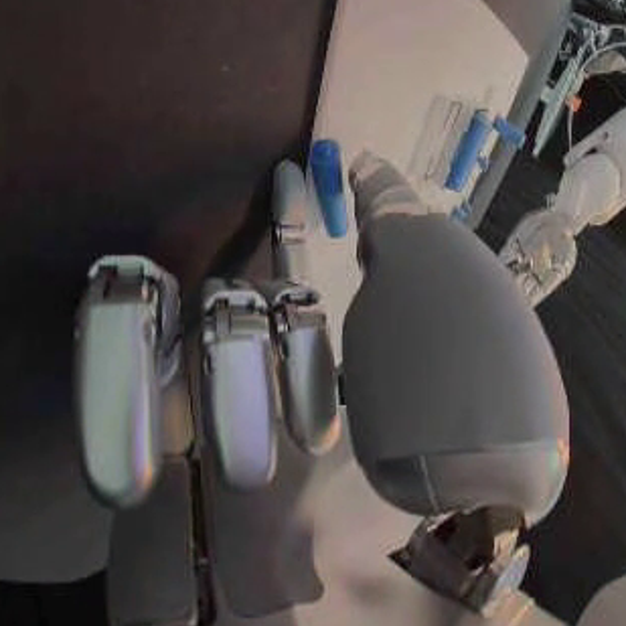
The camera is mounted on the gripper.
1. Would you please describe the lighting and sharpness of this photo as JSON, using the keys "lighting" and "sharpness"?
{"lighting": "dim", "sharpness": "somewhat soft"}
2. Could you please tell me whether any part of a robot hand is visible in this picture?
Yes, it is.
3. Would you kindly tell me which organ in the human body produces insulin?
The pancreas.
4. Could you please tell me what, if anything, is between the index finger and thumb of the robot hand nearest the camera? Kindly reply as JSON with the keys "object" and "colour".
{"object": "small cylindrical item", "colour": "blue"}
5. Which has the lower depth value, pixel x=124, y=169 or the spot near x=404, y=11?
pixel x=124, y=169
